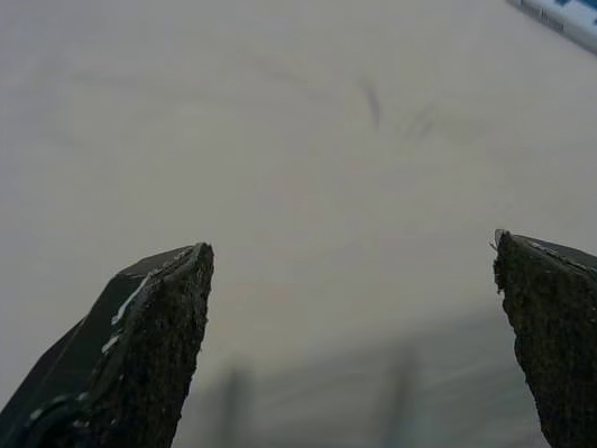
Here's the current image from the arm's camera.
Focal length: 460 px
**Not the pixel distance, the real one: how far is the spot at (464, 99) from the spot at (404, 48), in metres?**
0.06 m

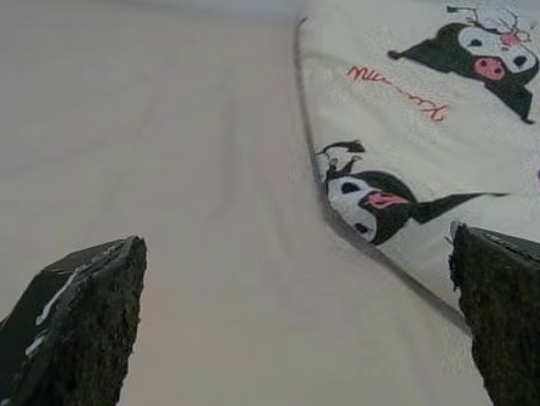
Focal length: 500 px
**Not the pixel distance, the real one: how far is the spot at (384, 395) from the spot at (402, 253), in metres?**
0.13 m

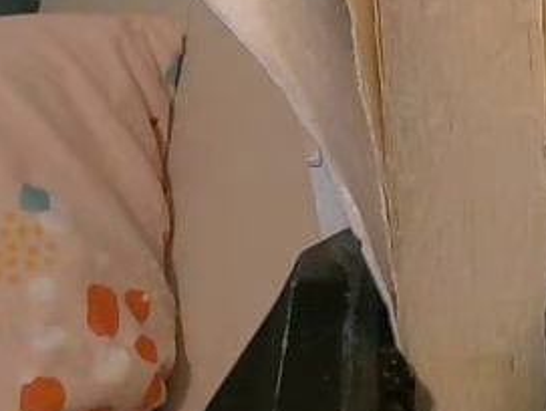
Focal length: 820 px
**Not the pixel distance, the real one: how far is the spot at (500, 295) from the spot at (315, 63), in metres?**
0.03 m

